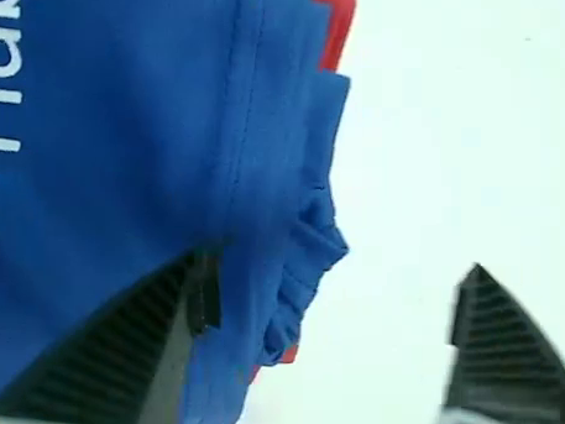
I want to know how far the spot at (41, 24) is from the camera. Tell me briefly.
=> The distance from the camera to the spot at (41, 24) is 12.5 centimetres.
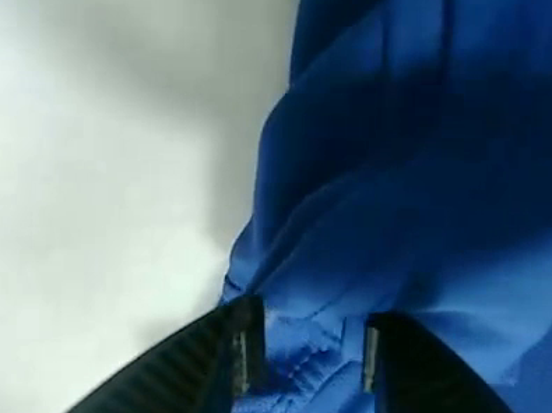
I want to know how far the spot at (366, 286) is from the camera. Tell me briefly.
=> The distance from the camera to the spot at (366, 286) is 13.4 centimetres.
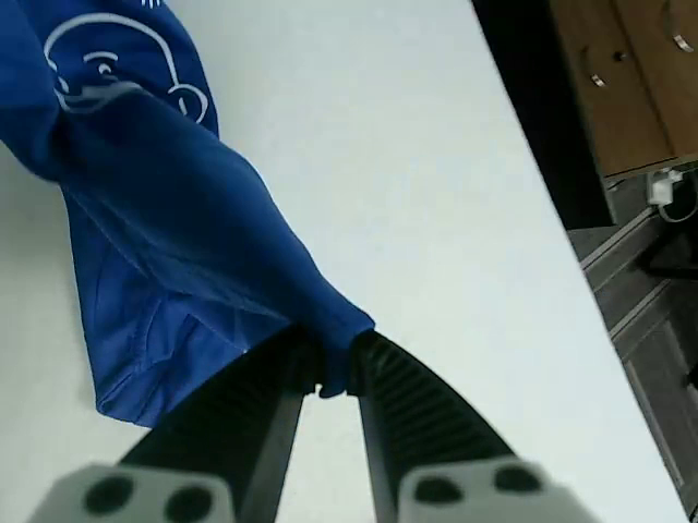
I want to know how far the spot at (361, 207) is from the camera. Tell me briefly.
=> The distance from the camera to the spot at (361, 207) is 38.1 centimetres.
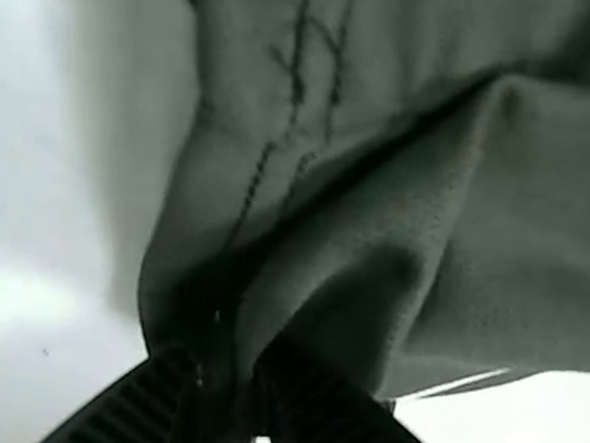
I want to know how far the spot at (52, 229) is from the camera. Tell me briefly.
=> The distance from the camera to the spot at (52, 229) is 11.6 centimetres.
